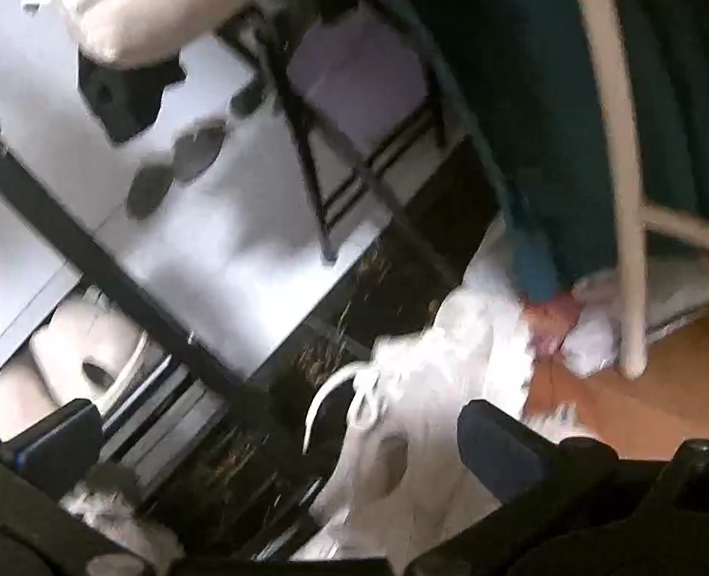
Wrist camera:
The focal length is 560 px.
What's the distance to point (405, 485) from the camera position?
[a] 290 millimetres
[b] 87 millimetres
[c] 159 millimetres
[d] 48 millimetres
a
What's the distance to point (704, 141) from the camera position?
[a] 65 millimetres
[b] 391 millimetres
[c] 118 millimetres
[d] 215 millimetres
b
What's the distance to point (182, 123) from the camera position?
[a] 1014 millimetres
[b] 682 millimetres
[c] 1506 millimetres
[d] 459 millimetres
c
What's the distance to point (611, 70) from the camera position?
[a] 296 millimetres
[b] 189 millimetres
a
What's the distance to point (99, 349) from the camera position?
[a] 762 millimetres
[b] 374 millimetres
b
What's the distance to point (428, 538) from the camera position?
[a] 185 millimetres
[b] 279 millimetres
b
